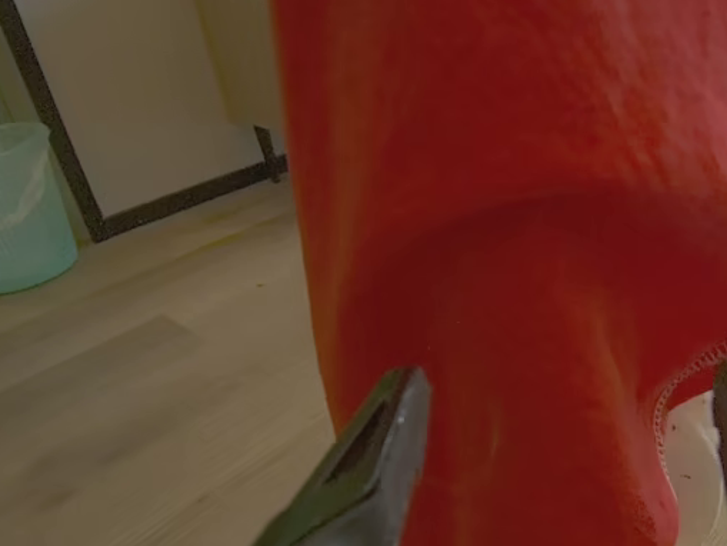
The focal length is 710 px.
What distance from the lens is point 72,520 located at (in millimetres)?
879

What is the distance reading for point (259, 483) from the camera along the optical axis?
0.851 m

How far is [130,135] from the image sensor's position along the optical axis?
160.8 cm

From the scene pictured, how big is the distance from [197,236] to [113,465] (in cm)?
65.9

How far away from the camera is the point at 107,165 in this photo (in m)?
1.608

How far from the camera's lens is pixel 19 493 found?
3.132ft

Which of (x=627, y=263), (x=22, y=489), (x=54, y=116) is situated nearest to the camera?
(x=627, y=263)

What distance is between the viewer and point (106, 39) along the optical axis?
4.981ft

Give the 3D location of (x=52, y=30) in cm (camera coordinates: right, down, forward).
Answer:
(-54.9, -44.2, 147.3)

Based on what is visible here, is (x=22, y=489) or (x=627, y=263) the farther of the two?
(x=22, y=489)

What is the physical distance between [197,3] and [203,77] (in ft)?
0.495

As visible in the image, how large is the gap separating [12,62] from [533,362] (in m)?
1.579

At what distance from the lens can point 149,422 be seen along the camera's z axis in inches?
39.75

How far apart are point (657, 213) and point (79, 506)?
0.899 meters

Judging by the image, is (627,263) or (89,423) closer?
(627,263)

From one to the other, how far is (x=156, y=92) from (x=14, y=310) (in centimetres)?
50.4

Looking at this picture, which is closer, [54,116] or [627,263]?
[627,263]

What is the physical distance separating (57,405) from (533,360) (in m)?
1.089

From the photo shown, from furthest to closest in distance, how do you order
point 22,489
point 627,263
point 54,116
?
1. point 54,116
2. point 22,489
3. point 627,263

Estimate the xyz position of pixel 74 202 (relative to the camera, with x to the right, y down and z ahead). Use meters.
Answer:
(-0.552, -0.141, 1.604)

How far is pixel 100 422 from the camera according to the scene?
1.045m

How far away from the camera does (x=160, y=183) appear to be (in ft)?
5.499

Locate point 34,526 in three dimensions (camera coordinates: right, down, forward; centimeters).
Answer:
(-34.6, 27.7, 88.7)
